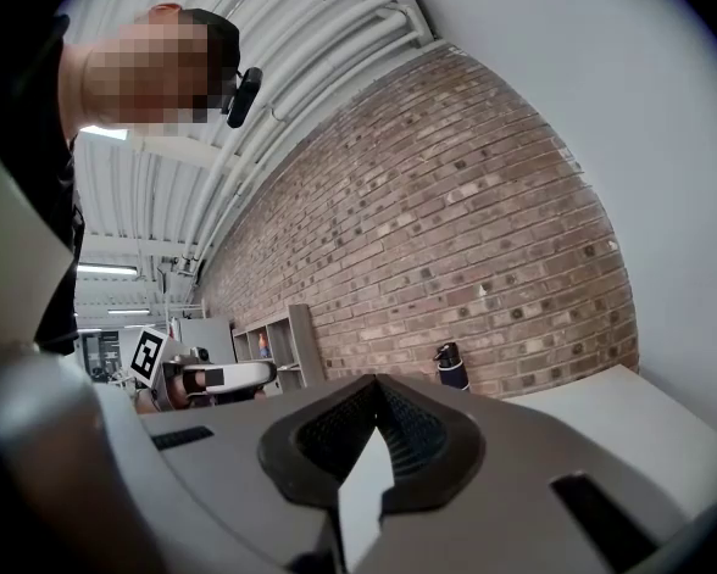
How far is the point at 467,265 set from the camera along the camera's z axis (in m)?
0.571

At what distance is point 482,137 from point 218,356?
243.7cm

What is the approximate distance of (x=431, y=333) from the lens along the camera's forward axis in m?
0.647

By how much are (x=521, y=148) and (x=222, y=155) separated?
71.16 inches

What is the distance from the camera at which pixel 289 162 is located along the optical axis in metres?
1.245

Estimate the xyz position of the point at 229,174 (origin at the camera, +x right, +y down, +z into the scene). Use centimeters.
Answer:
(-109.7, -92.6, 126.6)

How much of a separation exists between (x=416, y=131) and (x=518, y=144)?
1.458 feet

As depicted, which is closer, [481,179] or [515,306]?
[515,306]

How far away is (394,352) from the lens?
73.4 centimetres

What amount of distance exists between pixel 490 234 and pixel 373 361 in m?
0.691

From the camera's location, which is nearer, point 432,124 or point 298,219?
point 432,124

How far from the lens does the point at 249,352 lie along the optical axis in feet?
4.653

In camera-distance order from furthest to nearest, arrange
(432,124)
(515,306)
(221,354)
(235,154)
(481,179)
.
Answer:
(221,354), (235,154), (432,124), (481,179), (515,306)

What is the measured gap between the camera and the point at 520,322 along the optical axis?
18.38 inches

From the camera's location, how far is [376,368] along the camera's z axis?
0.786 meters

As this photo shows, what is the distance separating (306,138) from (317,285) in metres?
1.115

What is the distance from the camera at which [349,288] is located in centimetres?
87.4

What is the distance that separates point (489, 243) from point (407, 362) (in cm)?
54.4

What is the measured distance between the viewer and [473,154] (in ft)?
1.750

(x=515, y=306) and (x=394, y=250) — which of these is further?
(x=394, y=250)

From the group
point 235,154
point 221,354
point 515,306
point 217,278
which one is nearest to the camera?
point 515,306

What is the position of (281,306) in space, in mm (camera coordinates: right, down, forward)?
(-527, 132, 1224)

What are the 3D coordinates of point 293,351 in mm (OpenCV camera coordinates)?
(-420, 410, 1131)
